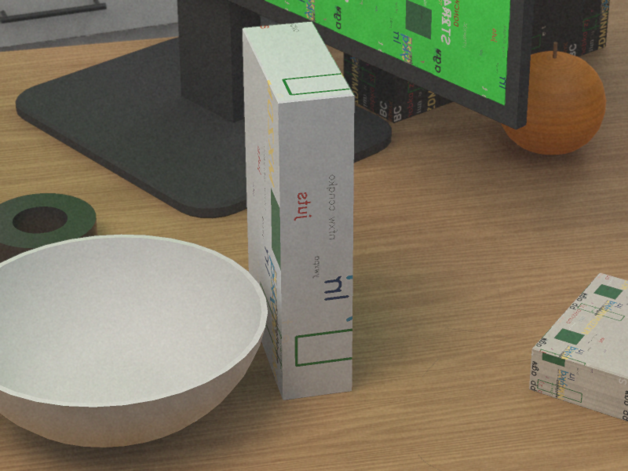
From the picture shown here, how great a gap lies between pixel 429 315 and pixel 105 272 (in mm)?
179

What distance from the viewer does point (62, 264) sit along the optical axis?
933 mm

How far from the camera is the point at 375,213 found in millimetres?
1067

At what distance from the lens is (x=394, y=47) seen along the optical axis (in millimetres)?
989

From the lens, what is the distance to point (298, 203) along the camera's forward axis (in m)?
0.843

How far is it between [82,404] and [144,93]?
42.3 cm

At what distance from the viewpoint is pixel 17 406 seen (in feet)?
2.679

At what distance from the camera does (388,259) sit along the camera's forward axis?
1.020 meters

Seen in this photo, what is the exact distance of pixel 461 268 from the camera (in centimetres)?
101.1

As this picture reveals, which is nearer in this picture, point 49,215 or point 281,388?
point 281,388

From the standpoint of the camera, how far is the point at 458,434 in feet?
2.865

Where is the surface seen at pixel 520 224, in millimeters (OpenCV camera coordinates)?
(124, -7, 1055)

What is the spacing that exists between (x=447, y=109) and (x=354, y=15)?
0.660 ft

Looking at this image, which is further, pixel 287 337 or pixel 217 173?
pixel 217 173

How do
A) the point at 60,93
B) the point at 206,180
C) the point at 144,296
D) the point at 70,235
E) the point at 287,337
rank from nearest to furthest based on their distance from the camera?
1. the point at 287,337
2. the point at 144,296
3. the point at 70,235
4. the point at 206,180
5. the point at 60,93

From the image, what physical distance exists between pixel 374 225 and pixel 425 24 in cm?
14.5

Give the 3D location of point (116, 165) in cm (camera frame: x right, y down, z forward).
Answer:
(-12.4, -4.4, 110.5)
